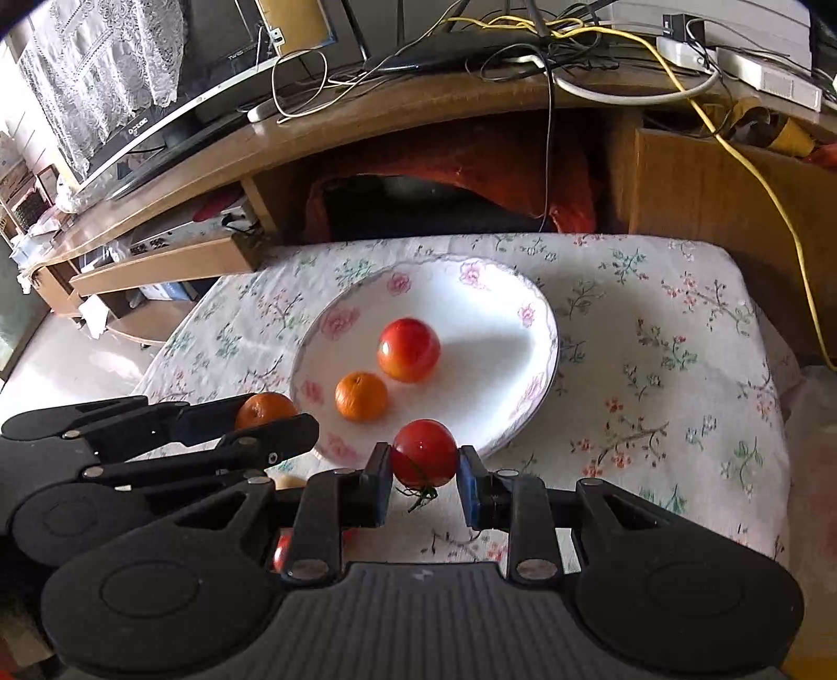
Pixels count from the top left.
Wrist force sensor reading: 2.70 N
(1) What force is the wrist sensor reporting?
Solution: 2.70 N
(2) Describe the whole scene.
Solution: A white plate with pink flowers sits on a floral tablecloth, with round red and orange produce on and around it. Behind it is a brown wooden desk with a monitor and a tangle of cables, including a yellow one. A white lace cloth hangs over part of the monitor.
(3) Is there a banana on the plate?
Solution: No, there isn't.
(4) With the gripper opened to 3 in, will the small orange at (x=361, y=395) fit between the fingers? True or false?
Solution: true
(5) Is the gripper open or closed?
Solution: The gripper is closed around a round red tomato.
(6) Pick the nearer of the red tomato at (x=424, y=453) and the red apple at (x=408, y=350). Tell me briefly.
Solution: I'd say the red tomato.
